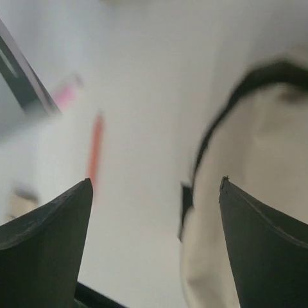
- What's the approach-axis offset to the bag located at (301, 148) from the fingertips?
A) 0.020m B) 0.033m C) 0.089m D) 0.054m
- C)
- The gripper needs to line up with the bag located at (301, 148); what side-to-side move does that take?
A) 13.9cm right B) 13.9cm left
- A)
